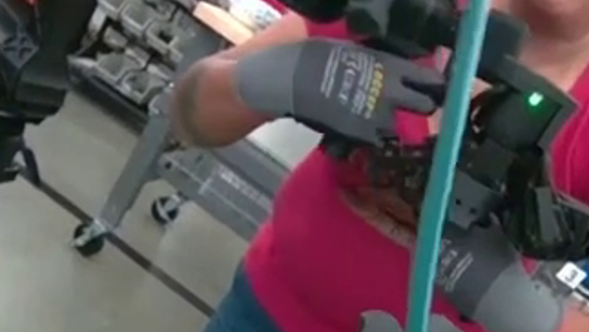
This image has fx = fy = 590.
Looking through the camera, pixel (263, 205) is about 2.16 m away.
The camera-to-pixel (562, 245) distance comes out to 0.47 m.
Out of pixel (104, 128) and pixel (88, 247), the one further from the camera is pixel (104, 128).
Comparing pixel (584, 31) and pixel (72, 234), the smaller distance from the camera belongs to pixel (584, 31).
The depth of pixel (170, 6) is 3.35 m.
